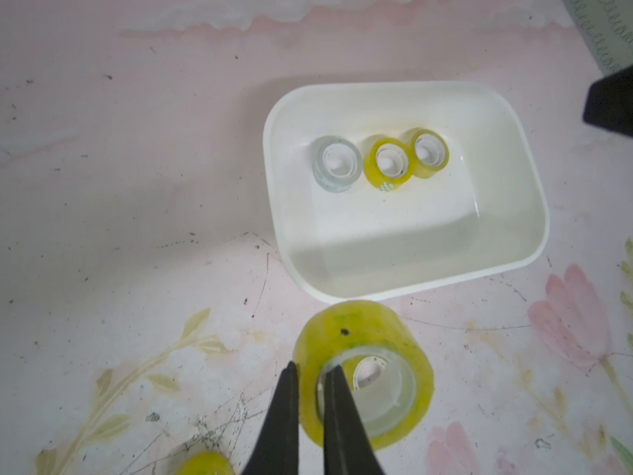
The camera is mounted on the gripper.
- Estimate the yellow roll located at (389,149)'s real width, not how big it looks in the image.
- 0.046 metres.
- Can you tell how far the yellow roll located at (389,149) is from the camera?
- 0.279 metres.
